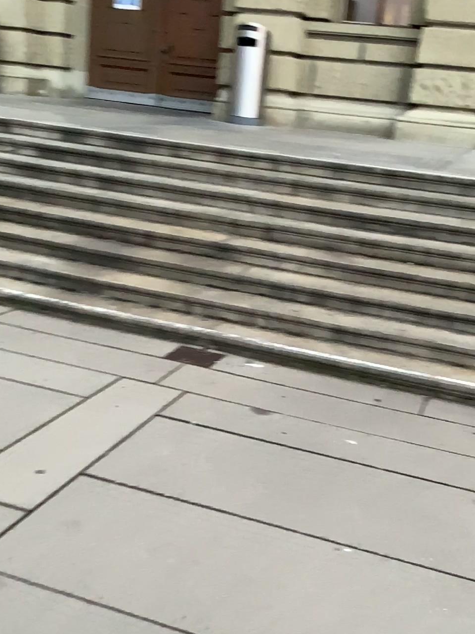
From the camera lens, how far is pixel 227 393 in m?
4.40

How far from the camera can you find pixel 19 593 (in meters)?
2.46

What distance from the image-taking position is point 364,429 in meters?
4.09

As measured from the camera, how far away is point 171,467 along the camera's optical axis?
345 centimetres

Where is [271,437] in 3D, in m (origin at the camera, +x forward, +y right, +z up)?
(3.87, 0.17, -0.60)

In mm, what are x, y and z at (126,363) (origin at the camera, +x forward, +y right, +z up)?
(4676, -660, -278)

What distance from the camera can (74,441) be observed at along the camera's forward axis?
3586 mm

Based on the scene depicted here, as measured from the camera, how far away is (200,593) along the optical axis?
2.57 m

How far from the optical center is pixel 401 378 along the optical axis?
15.8ft

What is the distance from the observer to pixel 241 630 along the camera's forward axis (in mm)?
2401

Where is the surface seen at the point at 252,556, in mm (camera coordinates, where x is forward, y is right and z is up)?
(2821, 56, -869)

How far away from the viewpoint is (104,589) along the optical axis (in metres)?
2.53
